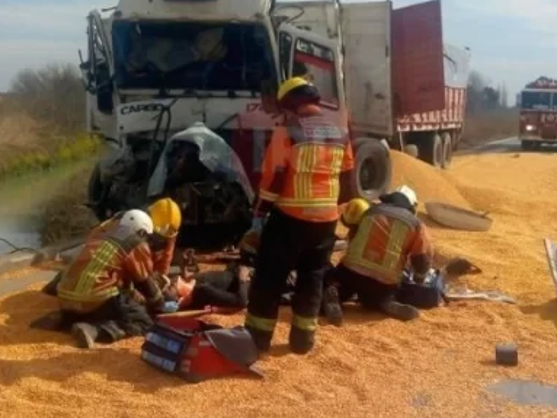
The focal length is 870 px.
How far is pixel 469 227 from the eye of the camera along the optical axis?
11236 millimetres

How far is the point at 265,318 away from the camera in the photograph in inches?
225

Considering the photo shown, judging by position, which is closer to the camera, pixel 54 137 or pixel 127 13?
pixel 127 13

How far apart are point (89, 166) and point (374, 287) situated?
18.1 m

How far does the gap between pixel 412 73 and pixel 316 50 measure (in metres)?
2.80

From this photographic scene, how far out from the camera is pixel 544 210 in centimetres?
1331

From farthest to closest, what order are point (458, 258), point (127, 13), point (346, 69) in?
point (346, 69) → point (127, 13) → point (458, 258)

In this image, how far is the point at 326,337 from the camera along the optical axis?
6.23 meters

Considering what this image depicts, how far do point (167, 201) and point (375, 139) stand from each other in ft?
21.6

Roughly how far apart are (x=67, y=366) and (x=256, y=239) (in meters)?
1.77

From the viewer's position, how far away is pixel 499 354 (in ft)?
18.9

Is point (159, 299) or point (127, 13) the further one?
point (127, 13)

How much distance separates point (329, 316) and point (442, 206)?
5.28 m

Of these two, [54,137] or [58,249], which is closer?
[58,249]

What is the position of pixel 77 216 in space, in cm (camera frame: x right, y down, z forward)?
(-319, 11, 1396)

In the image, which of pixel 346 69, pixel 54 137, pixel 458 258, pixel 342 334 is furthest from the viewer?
pixel 54 137

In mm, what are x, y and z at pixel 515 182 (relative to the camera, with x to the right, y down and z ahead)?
(5011, -556, 18347)

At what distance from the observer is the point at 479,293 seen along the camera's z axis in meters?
7.61

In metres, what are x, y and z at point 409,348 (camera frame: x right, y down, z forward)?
(0.90, 0.95, 6.04)

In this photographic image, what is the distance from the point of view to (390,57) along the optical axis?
12918 mm

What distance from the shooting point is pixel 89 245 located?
6125 millimetres

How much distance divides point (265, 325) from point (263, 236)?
1.88 ft

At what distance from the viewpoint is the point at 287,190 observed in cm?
564
